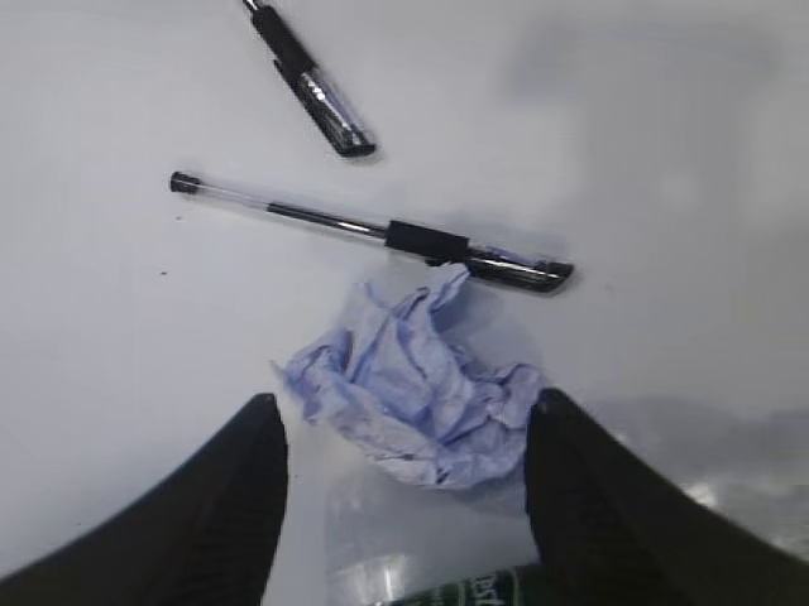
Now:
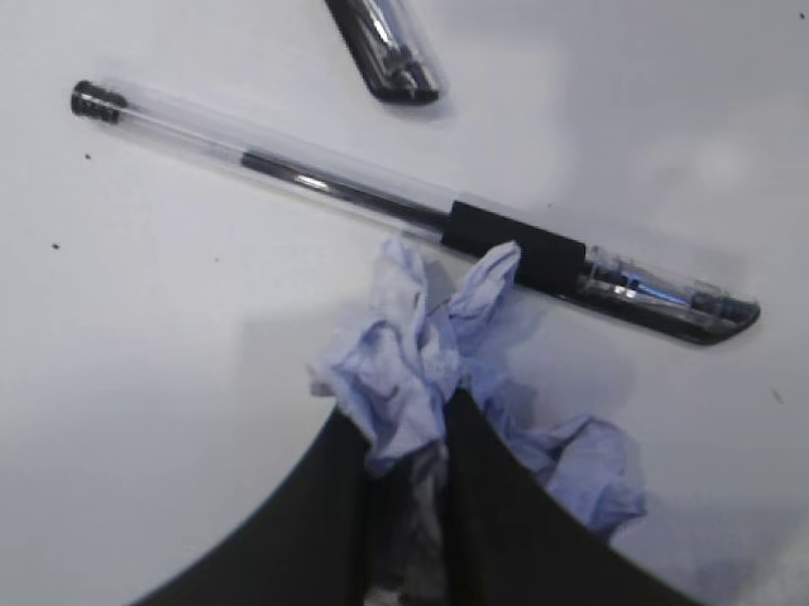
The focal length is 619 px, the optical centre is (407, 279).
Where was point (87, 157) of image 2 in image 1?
[178, 218]
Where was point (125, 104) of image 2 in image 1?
[200, 182]
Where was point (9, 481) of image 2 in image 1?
[145, 426]
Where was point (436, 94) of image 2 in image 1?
[374, 147]
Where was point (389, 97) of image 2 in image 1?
[347, 153]
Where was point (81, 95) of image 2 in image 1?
[175, 180]
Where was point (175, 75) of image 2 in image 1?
[222, 163]
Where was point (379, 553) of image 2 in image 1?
moved
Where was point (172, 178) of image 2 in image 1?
[227, 221]
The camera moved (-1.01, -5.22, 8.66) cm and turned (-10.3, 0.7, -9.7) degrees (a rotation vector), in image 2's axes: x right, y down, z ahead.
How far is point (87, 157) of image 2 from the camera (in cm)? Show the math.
Same point in image 1: (178, 218)
Lens distortion: small
Without the rotation = (178, 218) rotated by (10.3, -0.7, 9.7) degrees = (184, 61)
Shift in x = 184 - 87 = 97 px
Pixels from centre = 184 - 407 = -223 px
Depth = (focal length * move right - pixels from centre * move ahead) / shift = (619 * (-1.01) - (-223) * 8.66) / 97 = (-625.19 - (-1931.18)) / 97 = 1305.99 / 97 = 13.5 cm
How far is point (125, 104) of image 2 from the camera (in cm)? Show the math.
Same point in image 1: (200, 182)
Lens distortion: small
Without the rotation = (200, 182) rotated by (10.3, -0.7, 9.7) degrees = (211, 26)
Shift in x = 211 - 125 = 86 px
Pixels from centre = 211 - 407 = -196 px
Depth = (focal length * move right - pixels from centre * move ahead) / shift = (619 * (-1.01) - (-196) * 8.66) / 86 = (-625.19 - (-1697.36)) / 86 = 1072.17 / 86 = 12.5 cm
